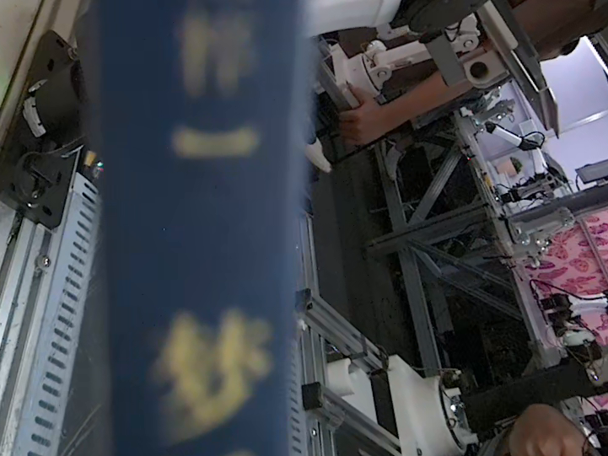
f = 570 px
29 cm: is the surface at x=26, y=341 farther than that from the camera? Yes or no? yes
Can you tell how far the surface at x=573, y=451 is from the camera? Give it in cm. Digits only. 85.8
Based on this photo, what's the distance between the surface at x=573, y=451 and the surface at x=26, y=341? Give it in cm. Digits only. 72.2
Which is closer to where the photo was taken from, the surface at x=54, y=317 or the surface at x=52, y=23? surface at x=54, y=317
What's the distance from my viewpoint to the surface at x=571, y=431? Give it in cm. Digits only. 87.0
Say the depth of the surface at x=606, y=364. Give it in cm. Digits only. 90.2
Check whether the distance from the camera to the surface at x=76, y=359 exceeds 29 cm. Yes or no? yes
Judging from the image, how far is the surface at x=52, y=23 from the surface at x=76, y=359? Give it in cm. Digits only. 32.1
